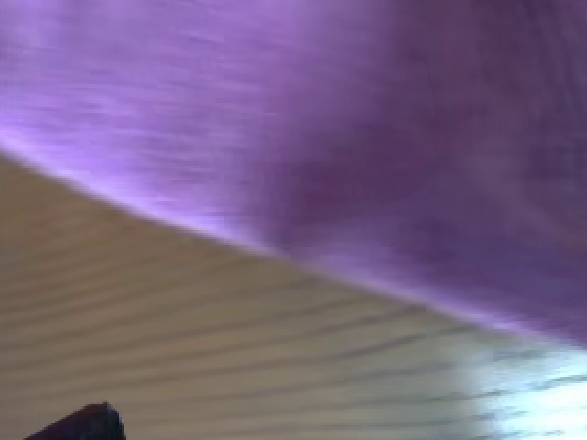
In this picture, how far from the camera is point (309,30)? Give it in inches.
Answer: approximately 4.7 in
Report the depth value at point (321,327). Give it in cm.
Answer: approximately 13.1 cm
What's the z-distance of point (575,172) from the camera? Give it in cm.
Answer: approximately 9.7 cm
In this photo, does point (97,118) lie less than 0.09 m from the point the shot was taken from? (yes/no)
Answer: no
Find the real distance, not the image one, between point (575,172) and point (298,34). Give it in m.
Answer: approximately 0.054 m
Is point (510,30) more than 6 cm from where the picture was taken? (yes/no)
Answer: yes
